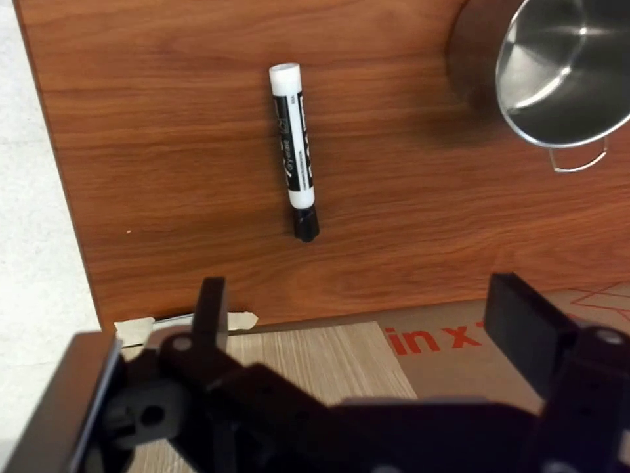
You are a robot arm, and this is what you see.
The nearer to the camera, of the surface at column 579, row 396 and the surface at column 187, row 25, is the surface at column 579, row 396.
In this photo, of the surface at column 343, row 44 and the surface at column 503, row 326, the more distant one is the surface at column 343, row 44.
The distance between the lens and the surface at column 502, row 214 is 37 cm.
In this image, the depth of the surface at column 18, row 385 is roughly 123 cm.
The depth of the surface at column 12, row 141 is 94 cm.
A string stretched from the surface at column 187, row 25 to the surface at column 18, row 385 would measure 130 cm.
